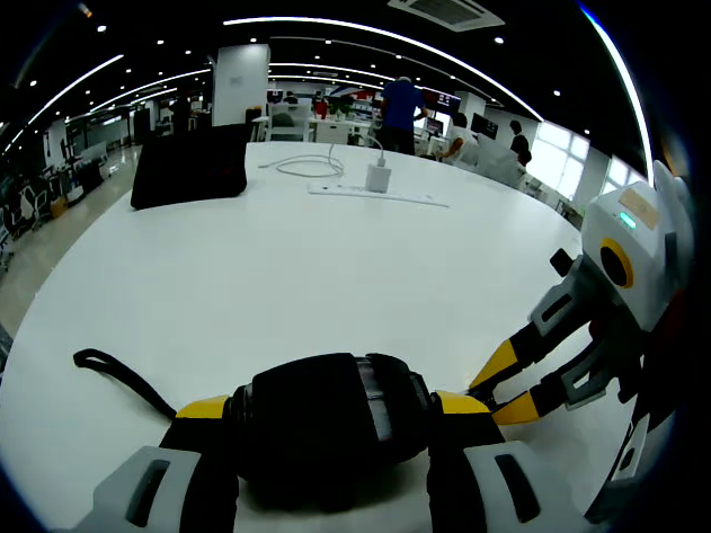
Query: What is the true 3D distance from point (384, 291) to the black tape measure case located at (335, 418)? Tell me briefly.
Result: Roughly 0.6 feet.
Query: Let me check the distance from point (398, 90) to point (515, 299). Tell me briefly.
Result: roughly 10.2 feet
Query: Please determine how far apart point (364, 123) and point (522, 250) are. Tell me briefly.
Result: About 11.4 feet, straight-line.
Query: In three-dimensional space, how far apart are point (337, 113) and point (435, 133)? Answer in a sentence.
Result: The distance is about 5.2 feet.
Query: Which one's further back, point (522, 250) or the black tape measure case located at (335, 418)? Answer in a sentence.
Result: Point (522, 250) is more distant.
Query: Does the camera see point (364, 123) from a shorter distance than point (384, 291)? Reply YES or NO.
Result: NO.
Query: Which is more close to camera, point (435, 133) or point (398, 90)? Tell me briefly.
Result: Point (398, 90), it seems.
